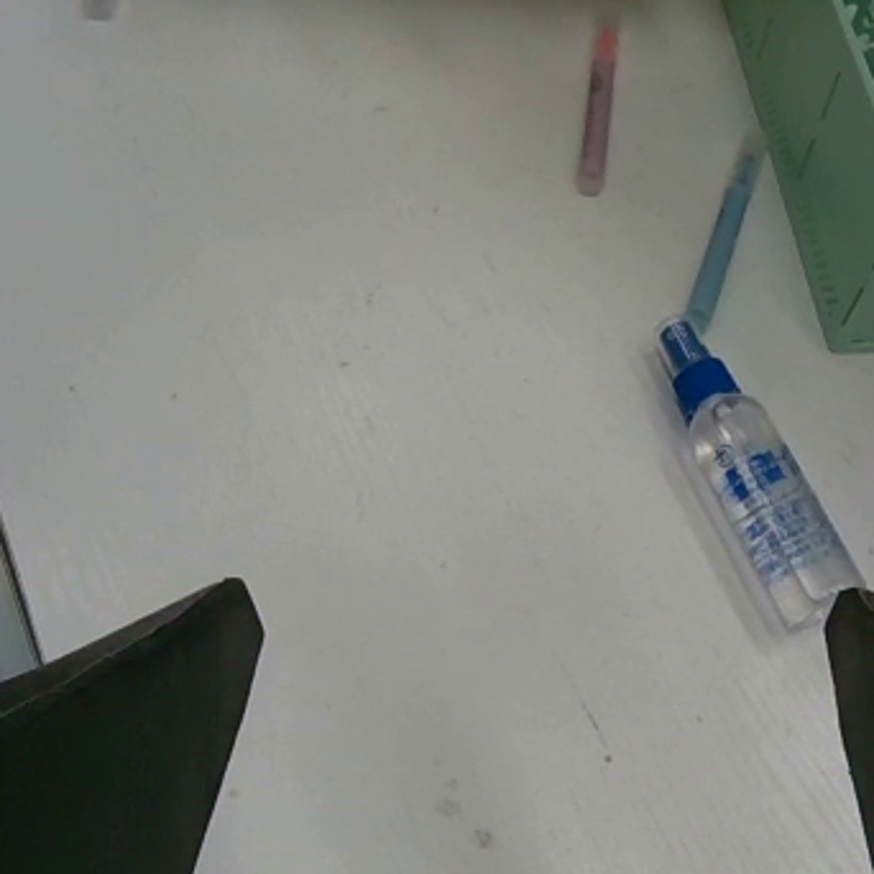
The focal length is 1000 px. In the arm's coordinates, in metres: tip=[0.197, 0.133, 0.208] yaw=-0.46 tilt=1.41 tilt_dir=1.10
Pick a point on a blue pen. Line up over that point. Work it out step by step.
Blue pen: pixel (721, 244)
Spot straight below the gripper: (490, 854)
Offset right in the picture ~ 0.085 m
Offset up in the picture ~ 0.258 m
Picture right, in the arm's axes = (cos(yaw), sin(yaw)) = (cos(-0.46), sin(-0.46)) = (0.896, -0.444)
Picture up, in the arm's axes = (-sin(yaw), cos(yaw)) = (0.444, 0.896)
Move = offset right * picture right + offset up * picture up = 0.085 * (0.896, -0.444) + 0.258 * (0.444, 0.896) = (0.191, 0.193) m
Goal = tip + move = (0.197, 0.133) + (0.191, 0.193) = (0.388, 0.326) m
Length of the move = sqrt(0.191**2 + 0.193**2) = 0.272 m
Lined up to begin with (within 0.02 m)? 0.272 >= 0.02, so no
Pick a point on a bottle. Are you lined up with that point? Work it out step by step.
Bottle: pixel (778, 525)
Spot straight below the gripper: (490, 854)
Offset right in the picture ~ 0.094 m
Offset up in the picture ~ 0.111 m
Picture right, in the arm's axes = (cos(yaw), sin(yaw)) = (cos(-0.46), sin(-0.46)) = (0.896, -0.444)
Picture up, in the arm's axes = (-sin(yaw), cos(yaw)) = (0.444, 0.896)
Move = offset right * picture right + offset up * picture up = 0.094 * (0.896, -0.444) + 0.111 * (0.444, 0.896) = (0.134, 0.058) m
Goal = tip + move = (0.197, 0.133) + (0.134, 0.058) = (0.331, 0.191) m
Length of the move = sqrt(0.134**2 + 0.058**2) = 0.146 m
Lined up (within 0.02 m)? 0.146 >= 0.02, so no
